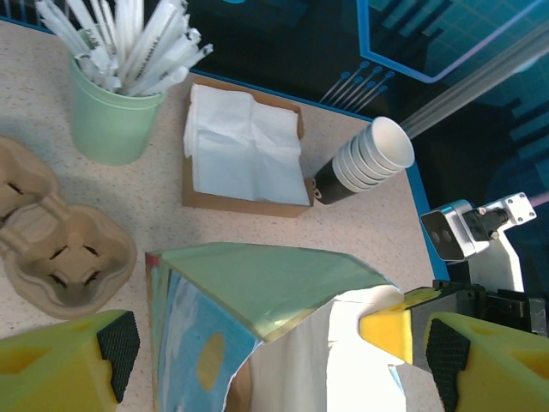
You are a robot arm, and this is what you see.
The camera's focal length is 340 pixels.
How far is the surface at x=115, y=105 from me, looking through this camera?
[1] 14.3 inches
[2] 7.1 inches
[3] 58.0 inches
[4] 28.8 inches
[1]
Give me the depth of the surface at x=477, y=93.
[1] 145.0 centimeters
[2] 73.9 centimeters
[2]
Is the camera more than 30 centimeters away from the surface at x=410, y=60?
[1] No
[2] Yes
[2]
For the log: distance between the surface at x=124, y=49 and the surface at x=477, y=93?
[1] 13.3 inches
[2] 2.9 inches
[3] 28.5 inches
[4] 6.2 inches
[3]
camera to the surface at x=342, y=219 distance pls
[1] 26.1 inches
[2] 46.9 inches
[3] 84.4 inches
[1]
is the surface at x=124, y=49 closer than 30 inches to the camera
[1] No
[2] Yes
[2]
